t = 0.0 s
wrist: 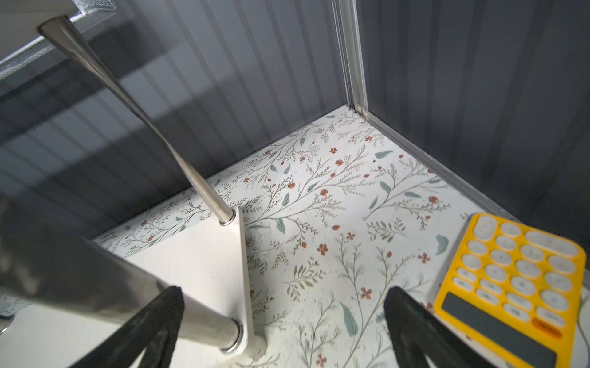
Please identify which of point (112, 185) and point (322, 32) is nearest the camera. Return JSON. {"result": "point (322, 32)"}
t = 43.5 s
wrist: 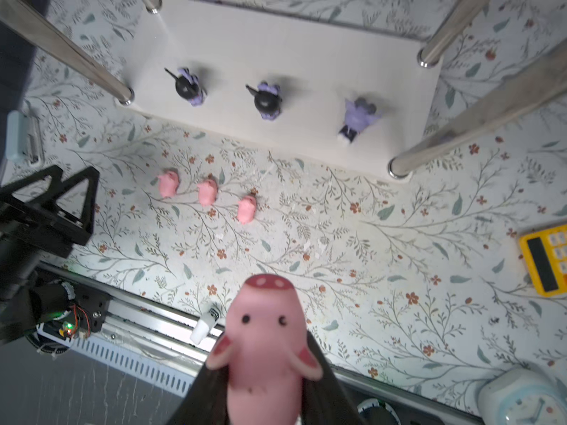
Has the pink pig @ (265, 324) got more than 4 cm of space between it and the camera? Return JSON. {"result": true}
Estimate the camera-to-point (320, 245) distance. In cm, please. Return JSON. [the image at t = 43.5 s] {"result_cm": 42.2}
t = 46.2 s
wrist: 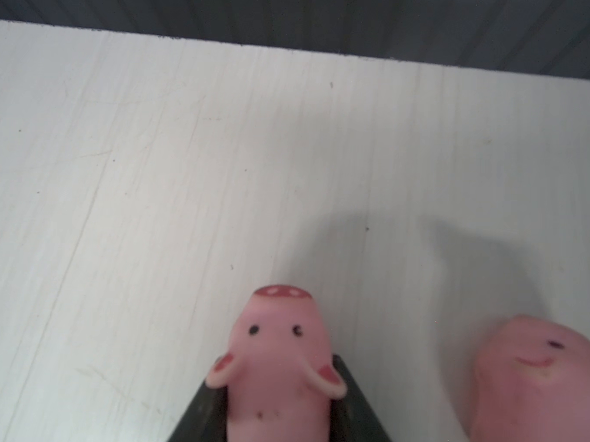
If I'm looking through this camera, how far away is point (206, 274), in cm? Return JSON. {"result_cm": 11.0}
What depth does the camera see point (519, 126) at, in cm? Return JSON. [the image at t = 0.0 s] {"result_cm": 23.2}
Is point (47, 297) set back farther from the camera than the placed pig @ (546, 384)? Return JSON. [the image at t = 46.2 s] {"result": true}
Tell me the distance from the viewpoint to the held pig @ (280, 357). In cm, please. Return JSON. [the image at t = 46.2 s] {"result_cm": 7.6}
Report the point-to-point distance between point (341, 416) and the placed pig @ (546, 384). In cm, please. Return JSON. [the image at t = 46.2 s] {"result_cm": 5.0}
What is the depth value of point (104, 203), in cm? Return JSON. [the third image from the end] {"result_cm": 57.2}
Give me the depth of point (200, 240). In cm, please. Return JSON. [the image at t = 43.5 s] {"result_cm": 43.8}
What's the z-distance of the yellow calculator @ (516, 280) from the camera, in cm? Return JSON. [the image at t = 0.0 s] {"result_cm": 20.3}
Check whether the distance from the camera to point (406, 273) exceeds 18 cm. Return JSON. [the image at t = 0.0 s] {"result": true}
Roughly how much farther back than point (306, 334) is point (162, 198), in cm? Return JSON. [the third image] {"result_cm": 3.8}
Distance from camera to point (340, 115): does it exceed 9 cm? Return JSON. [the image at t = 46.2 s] {"result": true}
